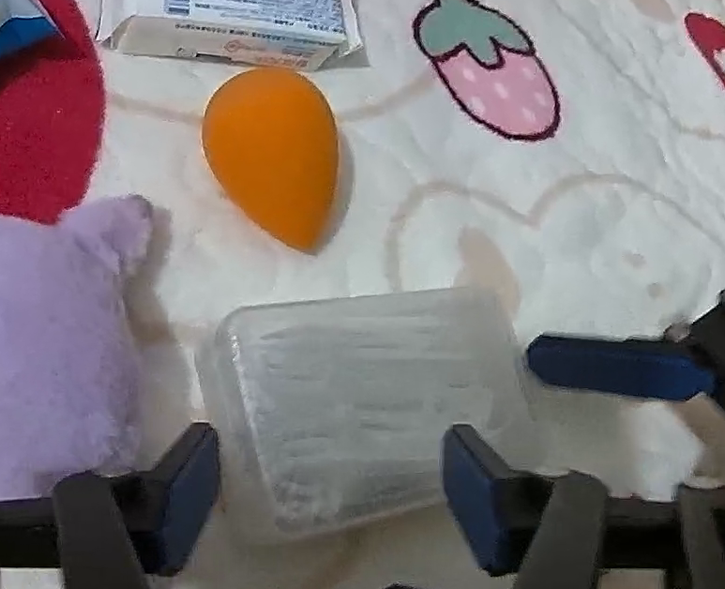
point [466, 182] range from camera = 25 cm
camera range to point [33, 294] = 14 cm
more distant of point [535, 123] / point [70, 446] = Point [535, 123]
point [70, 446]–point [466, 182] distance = 17 cm
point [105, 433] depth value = 14 cm
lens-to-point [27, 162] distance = 18 cm
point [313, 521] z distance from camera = 16 cm
